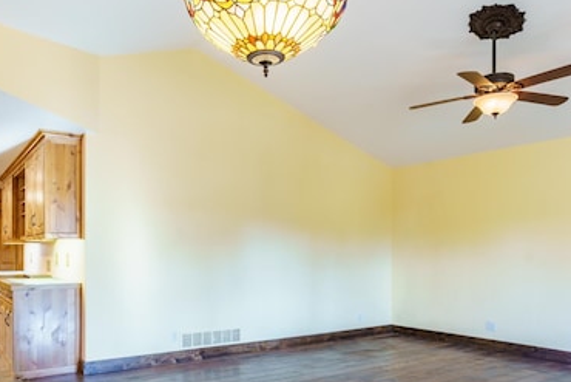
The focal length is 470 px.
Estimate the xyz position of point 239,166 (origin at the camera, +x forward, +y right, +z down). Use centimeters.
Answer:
(584, -58, -29)

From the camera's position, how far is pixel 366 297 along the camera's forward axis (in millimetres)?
7022

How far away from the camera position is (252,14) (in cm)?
169

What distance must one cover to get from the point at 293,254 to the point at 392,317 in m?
2.25

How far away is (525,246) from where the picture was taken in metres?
6.06

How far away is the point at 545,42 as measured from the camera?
168 inches

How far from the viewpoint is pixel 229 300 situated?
5.54 meters

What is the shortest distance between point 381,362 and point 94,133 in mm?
3997

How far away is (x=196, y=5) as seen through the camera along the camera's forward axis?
1.79 metres

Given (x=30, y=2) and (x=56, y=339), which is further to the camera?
(x=56, y=339)

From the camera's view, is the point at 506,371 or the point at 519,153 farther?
the point at 519,153

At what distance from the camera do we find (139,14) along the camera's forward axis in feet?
13.3

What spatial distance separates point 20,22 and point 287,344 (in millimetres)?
4519

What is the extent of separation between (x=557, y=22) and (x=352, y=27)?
1638 millimetres

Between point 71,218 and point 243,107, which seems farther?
point 243,107

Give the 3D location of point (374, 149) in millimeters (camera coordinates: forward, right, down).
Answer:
(7051, 1260, -575)

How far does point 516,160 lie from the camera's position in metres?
6.25

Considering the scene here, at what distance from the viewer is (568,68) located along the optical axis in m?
3.36

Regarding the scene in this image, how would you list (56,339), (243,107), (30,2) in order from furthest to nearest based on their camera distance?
(243,107)
(56,339)
(30,2)

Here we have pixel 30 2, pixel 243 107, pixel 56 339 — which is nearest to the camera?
pixel 30 2

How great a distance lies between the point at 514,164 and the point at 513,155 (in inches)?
4.7

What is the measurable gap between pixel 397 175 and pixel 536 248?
228 cm

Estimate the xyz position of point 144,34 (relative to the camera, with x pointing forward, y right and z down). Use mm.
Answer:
(4521, -1343, -1452)
